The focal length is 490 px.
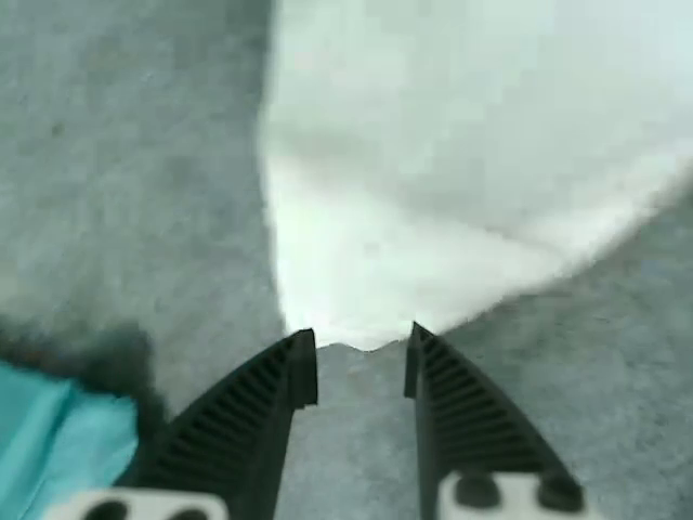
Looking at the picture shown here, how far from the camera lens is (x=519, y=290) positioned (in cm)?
21.8

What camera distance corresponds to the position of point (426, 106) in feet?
0.64

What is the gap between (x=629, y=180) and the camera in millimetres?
202

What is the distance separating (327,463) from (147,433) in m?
0.09

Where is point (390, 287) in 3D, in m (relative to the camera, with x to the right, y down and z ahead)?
(0.021, 0.012, 0.219)

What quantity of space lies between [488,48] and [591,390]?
0.530 ft

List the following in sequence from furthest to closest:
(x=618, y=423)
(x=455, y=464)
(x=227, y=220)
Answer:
(x=618, y=423) → (x=227, y=220) → (x=455, y=464)

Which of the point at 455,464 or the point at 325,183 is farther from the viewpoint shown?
the point at 325,183

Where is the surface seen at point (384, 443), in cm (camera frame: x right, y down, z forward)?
(2.0, 9.1, 24.4)

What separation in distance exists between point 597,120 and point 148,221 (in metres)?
0.19

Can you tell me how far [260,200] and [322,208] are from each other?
2.6cm

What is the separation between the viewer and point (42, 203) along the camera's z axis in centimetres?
21.1

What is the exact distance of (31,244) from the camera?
0.22 m

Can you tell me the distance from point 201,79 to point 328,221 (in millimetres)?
76

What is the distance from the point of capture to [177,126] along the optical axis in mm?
200

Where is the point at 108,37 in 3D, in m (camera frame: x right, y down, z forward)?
(-0.092, -0.087, 0.190)

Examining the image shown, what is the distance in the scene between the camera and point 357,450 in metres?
0.24

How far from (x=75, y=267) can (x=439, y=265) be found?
162 mm

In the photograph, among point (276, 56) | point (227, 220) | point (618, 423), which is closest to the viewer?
point (276, 56)

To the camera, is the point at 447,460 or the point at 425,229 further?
the point at 425,229

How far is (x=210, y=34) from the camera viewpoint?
189mm

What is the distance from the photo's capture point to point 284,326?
226 mm
